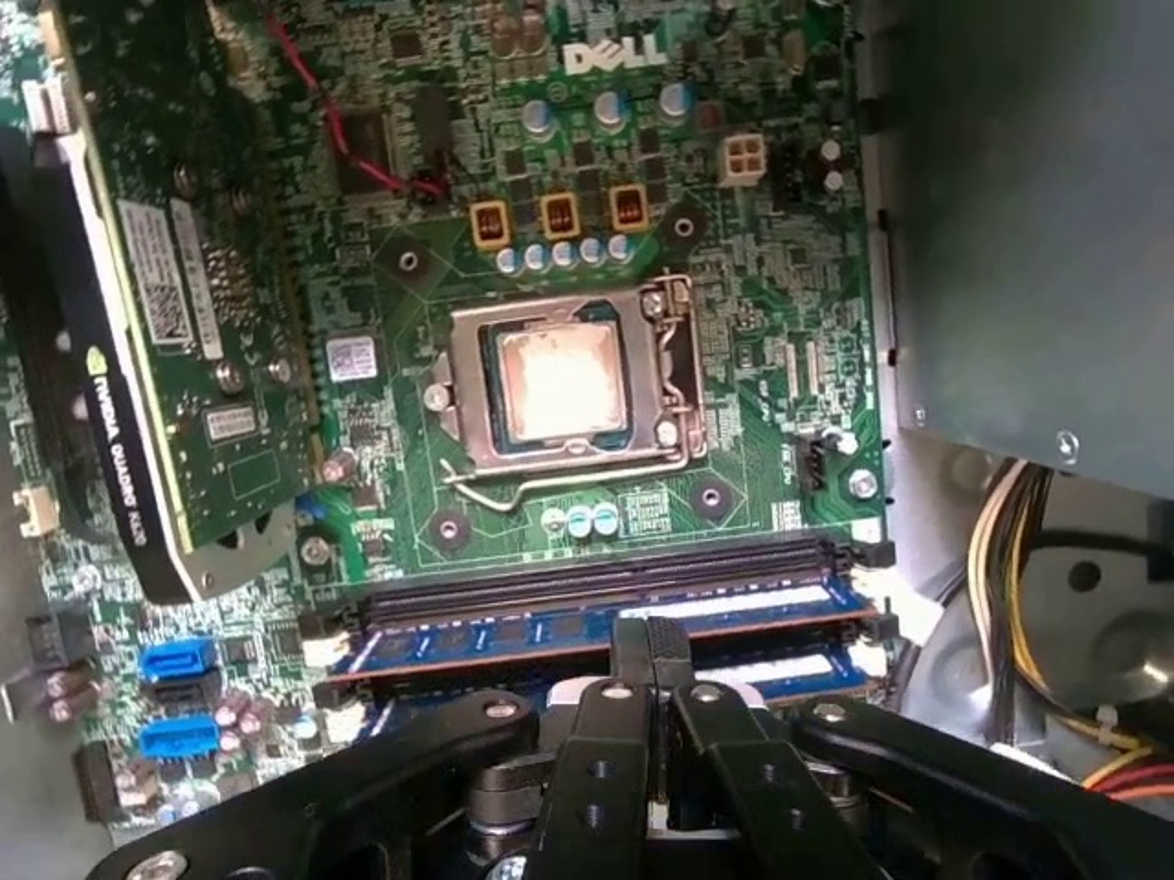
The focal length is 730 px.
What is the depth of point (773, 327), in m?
0.201
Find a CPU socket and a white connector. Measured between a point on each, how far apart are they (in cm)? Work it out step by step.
CPU socket: at (573, 380), depth: about 19.6 cm
White connector: at (743, 151), depth: about 18.2 cm
Gap in the image plane: about 7.1 cm
Depth gap = 19.6 - 18.2 = 1.4 cm
Straight-line distance = sqrt(gap in the image plane^2 + depth gap^2) = sqrt(7.1^2 + 1.4^2) = 7.2 cm
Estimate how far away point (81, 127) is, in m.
0.123
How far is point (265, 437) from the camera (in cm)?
16.7
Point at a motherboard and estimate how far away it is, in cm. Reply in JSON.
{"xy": [490, 283], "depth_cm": 19.8}
